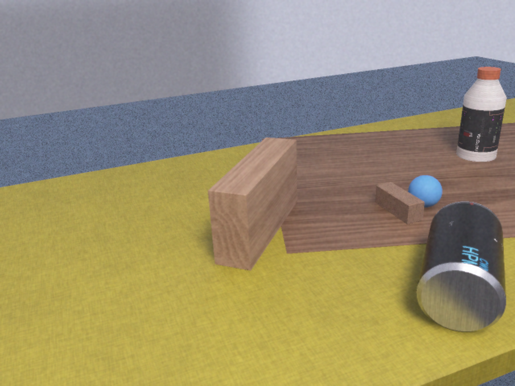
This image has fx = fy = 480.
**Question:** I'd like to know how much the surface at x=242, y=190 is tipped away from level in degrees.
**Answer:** 1°

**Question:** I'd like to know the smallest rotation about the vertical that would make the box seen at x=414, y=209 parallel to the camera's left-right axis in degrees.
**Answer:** 68°

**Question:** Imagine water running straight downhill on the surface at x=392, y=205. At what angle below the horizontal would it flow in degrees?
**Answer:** 90°

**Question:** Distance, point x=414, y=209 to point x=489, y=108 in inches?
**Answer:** 10 inches

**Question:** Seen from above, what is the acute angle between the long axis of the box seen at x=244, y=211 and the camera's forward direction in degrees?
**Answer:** 22°

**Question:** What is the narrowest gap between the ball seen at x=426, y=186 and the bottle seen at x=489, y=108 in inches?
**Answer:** 6 inches

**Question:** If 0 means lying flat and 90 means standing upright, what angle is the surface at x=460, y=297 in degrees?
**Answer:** 90°

